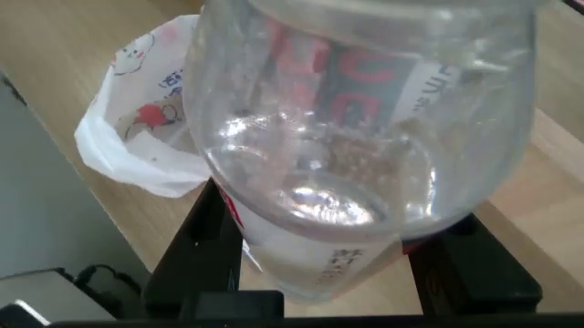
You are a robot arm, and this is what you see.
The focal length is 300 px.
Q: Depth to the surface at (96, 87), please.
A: 16.7 in
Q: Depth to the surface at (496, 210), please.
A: 15.8 in
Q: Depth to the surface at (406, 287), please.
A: 14.7 in
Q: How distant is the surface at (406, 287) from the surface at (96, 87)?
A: 19.9 in
